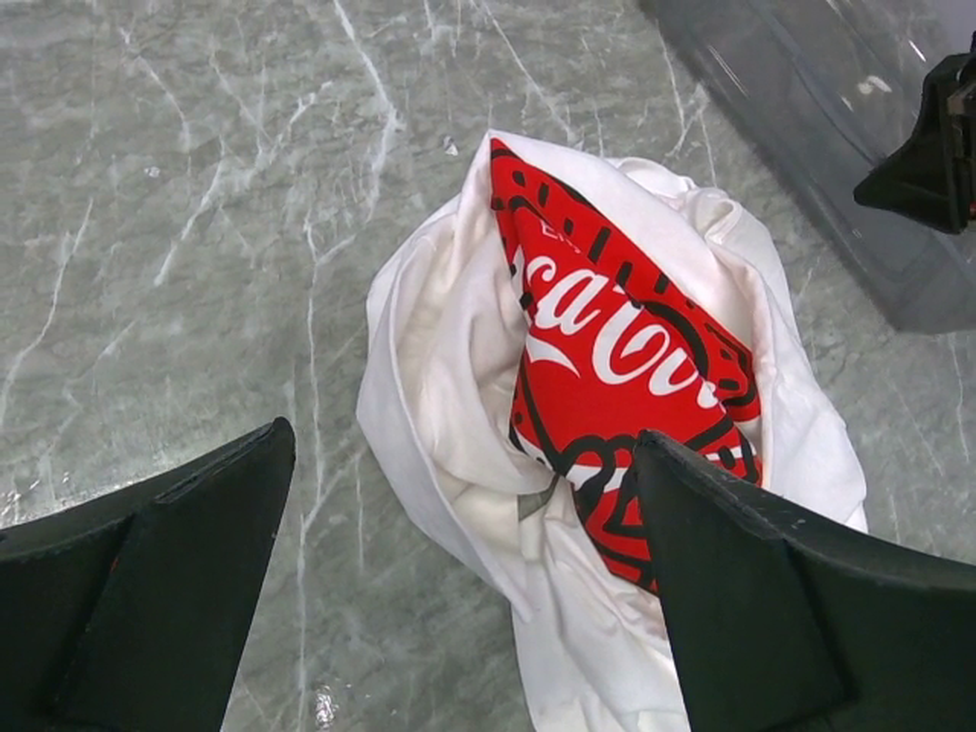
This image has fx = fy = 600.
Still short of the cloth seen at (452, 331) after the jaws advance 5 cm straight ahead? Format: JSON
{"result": true}
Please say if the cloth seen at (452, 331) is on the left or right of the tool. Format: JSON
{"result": "left"}
